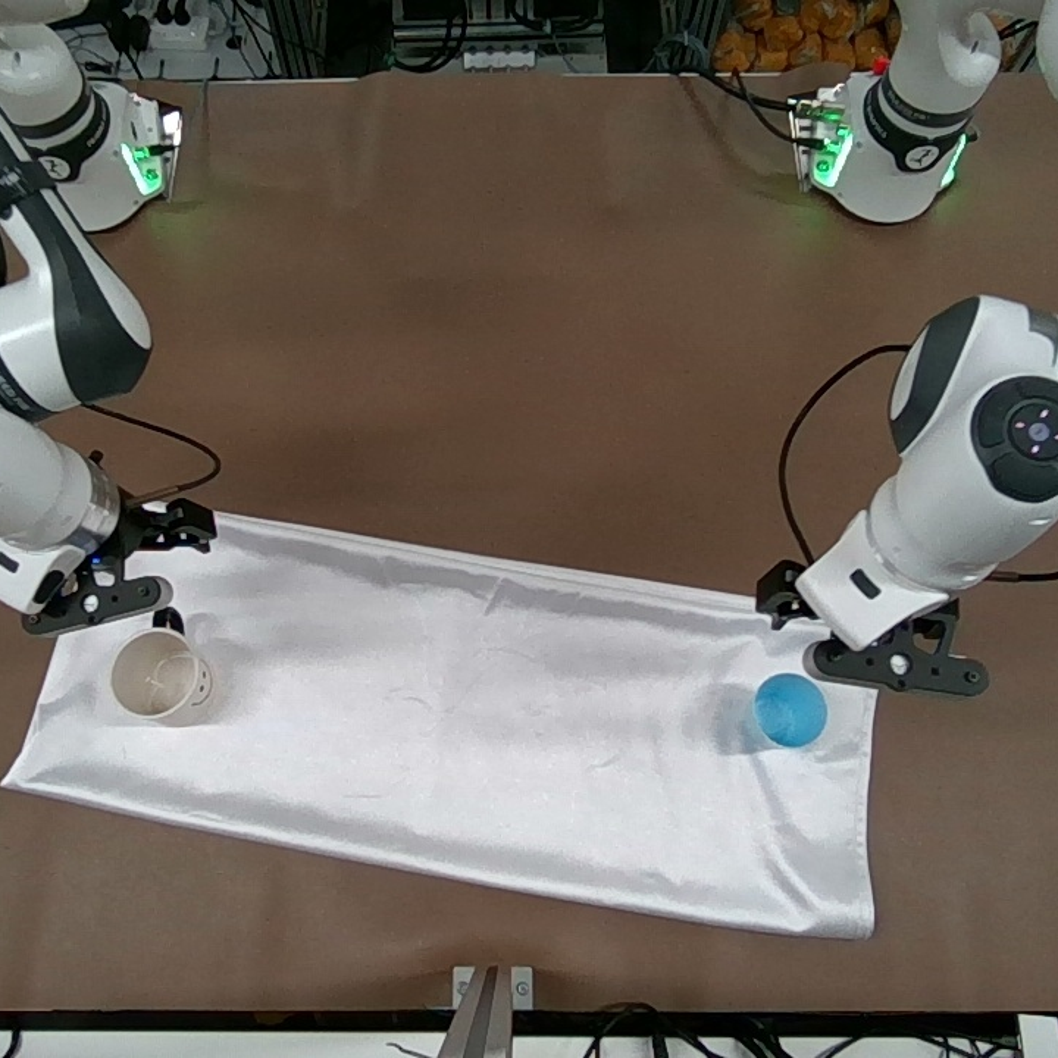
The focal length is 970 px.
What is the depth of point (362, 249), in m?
1.257
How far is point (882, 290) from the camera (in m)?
1.217
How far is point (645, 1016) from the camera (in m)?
0.940
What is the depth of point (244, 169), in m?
1.299
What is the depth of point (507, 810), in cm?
101.1
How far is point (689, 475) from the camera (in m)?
1.138
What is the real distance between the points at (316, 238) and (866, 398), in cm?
72.0
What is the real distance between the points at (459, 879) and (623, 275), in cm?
75.2
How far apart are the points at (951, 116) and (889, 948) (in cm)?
90.2
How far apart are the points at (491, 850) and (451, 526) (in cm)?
35.9
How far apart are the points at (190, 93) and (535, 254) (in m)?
0.549
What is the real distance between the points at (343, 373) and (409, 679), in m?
0.391
